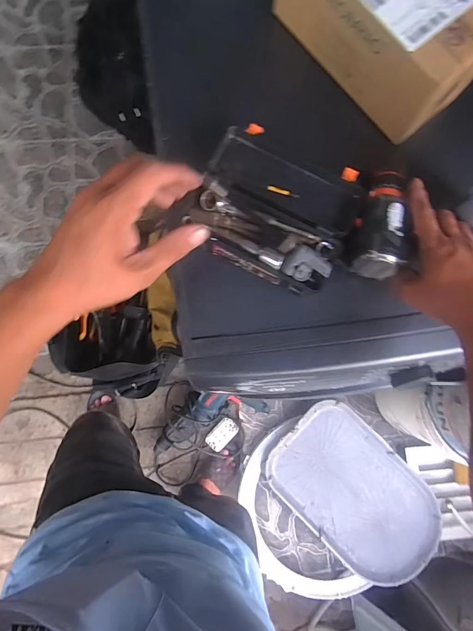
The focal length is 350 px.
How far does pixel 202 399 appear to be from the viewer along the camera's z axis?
1.124 meters

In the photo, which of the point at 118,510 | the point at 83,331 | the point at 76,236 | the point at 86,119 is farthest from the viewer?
the point at 86,119

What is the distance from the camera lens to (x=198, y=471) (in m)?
1.200

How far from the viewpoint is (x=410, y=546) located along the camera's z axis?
1.146 m

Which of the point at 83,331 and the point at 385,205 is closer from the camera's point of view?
the point at 385,205

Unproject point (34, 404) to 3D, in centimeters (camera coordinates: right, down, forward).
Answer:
(-67.9, 30.0, 117.3)

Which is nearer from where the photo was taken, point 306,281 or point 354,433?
point 306,281

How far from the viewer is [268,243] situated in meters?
0.409

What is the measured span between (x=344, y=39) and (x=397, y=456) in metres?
1.185

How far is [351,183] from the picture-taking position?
0.421 metres

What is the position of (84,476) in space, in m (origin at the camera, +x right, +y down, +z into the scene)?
(-0.250, 0.264, 0.573)

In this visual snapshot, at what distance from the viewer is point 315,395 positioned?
1.821ft

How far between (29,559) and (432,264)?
0.583m

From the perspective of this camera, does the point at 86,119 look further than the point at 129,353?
Yes

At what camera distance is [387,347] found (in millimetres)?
428

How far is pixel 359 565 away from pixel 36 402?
120.2cm

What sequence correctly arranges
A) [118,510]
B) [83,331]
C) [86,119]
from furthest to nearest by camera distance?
[86,119], [83,331], [118,510]

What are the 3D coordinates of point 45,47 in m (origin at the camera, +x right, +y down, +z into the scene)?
(-0.757, -1.064, 1.387)

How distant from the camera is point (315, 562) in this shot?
1.169 meters

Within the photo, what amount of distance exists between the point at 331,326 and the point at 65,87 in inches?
58.57

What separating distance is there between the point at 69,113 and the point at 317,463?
1.567 m

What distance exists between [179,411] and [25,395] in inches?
20.39

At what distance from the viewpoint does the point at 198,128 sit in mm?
543
